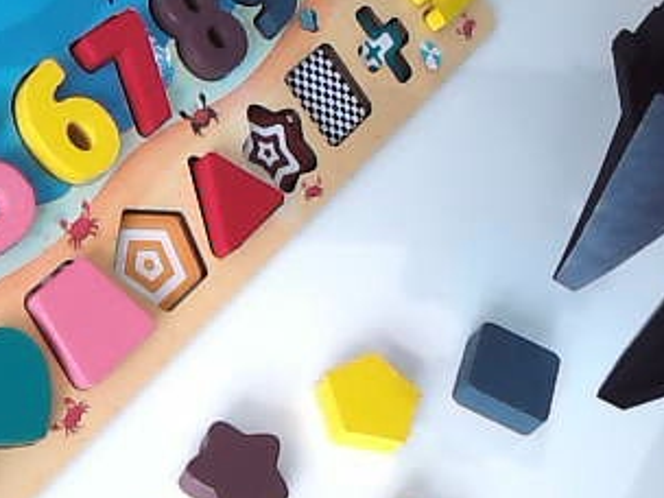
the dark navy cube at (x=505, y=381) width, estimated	3.6 cm
